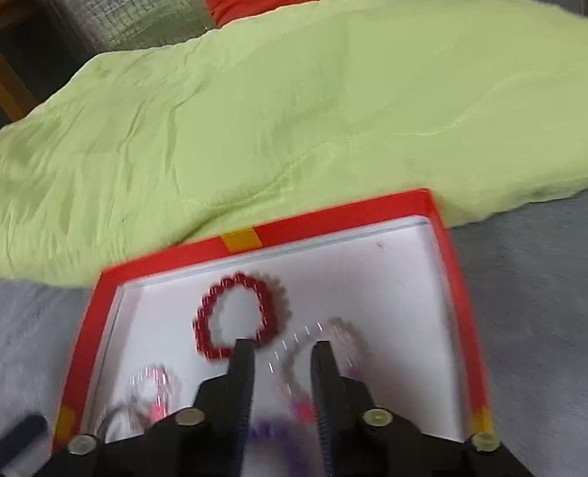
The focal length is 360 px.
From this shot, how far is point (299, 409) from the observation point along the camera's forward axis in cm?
17.1

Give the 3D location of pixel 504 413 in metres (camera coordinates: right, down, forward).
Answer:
(0.107, 0.085, 0.139)

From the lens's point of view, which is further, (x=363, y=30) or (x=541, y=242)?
(x=363, y=30)

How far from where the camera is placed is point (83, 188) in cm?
27.9

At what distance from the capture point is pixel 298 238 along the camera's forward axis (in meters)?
0.23

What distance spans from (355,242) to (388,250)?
23 millimetres

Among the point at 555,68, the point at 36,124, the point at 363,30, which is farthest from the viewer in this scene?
the point at 36,124

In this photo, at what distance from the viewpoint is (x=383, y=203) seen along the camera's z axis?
0.676ft

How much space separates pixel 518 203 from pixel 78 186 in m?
0.35

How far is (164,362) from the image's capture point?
0.729ft

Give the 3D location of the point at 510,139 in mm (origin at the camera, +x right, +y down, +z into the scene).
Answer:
(132, -61, 181)

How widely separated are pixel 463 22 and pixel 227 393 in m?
0.28

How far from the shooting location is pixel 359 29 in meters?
0.25

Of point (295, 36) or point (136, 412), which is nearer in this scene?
point (136, 412)

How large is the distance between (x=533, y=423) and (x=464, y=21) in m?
0.26

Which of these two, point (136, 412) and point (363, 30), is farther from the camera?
point (363, 30)

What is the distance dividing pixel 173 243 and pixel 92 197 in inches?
3.78

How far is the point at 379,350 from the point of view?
17.8 cm

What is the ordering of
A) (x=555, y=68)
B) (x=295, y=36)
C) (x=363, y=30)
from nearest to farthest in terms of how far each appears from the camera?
1. (x=555, y=68)
2. (x=363, y=30)
3. (x=295, y=36)

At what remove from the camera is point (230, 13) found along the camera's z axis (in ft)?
1.91

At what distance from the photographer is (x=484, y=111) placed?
189mm

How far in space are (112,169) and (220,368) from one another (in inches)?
7.74

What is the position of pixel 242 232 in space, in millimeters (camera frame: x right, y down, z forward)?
(-34, -4, 235)
